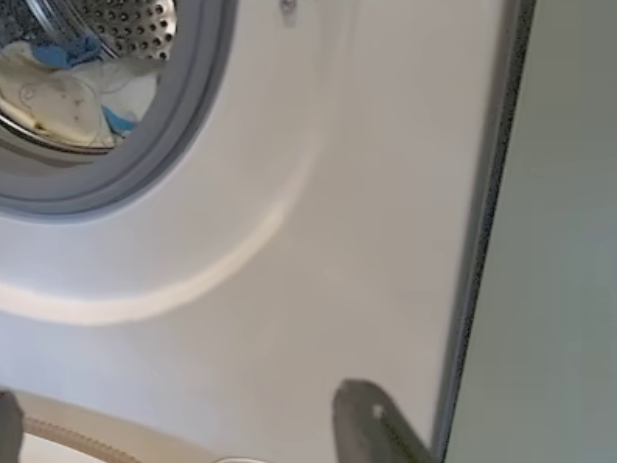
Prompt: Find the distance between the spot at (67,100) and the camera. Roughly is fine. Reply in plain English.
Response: The camera sees the spot at (67,100) at a depth of 59 centimetres.

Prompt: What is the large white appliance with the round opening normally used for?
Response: Washing laundry

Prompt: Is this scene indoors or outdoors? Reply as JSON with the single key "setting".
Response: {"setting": "indoors"}

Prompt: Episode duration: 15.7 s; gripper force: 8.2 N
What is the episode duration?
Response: 15.7 s

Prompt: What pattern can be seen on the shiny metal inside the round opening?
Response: The metal is dotted with many small round holes.

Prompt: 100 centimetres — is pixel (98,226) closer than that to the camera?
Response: yes

